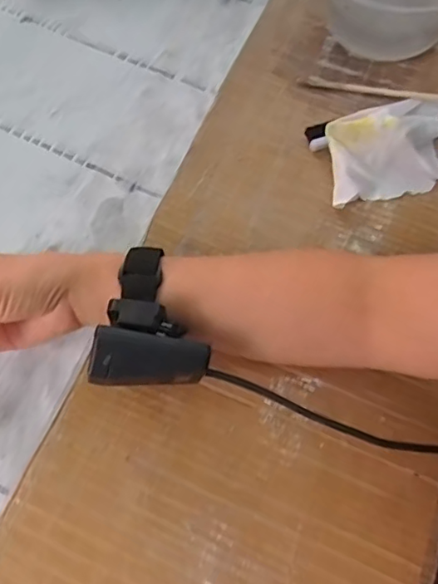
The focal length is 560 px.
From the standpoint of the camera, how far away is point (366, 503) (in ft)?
1.211

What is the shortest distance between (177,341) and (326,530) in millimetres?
150

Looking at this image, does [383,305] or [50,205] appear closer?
[383,305]

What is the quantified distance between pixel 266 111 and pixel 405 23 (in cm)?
13.1

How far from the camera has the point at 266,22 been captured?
0.524 m

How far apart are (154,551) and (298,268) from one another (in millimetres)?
195

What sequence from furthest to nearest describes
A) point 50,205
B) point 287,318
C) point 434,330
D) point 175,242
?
point 50,205 → point 175,242 → point 287,318 → point 434,330

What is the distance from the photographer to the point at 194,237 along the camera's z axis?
43.2 cm

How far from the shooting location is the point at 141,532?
14.34 inches

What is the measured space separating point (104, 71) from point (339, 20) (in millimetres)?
227

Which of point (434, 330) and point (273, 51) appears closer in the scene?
point (434, 330)

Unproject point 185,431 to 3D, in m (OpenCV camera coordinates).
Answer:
(-0.022, 0.092, 0.384)

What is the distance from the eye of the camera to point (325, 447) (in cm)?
37.7

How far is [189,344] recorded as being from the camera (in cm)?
34.2

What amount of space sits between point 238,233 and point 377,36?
0.213 m

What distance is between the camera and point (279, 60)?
0.493 m

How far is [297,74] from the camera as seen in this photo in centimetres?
48.4

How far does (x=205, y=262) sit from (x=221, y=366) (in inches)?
3.19

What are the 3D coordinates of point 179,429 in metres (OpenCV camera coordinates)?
(-0.026, 0.091, 0.385)

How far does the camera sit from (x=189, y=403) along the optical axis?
0.390m

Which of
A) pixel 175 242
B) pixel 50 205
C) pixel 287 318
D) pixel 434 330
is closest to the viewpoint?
pixel 434 330

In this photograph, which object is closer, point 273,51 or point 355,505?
point 355,505

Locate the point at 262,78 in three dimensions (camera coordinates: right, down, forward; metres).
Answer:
(0.039, -0.192, 0.488)
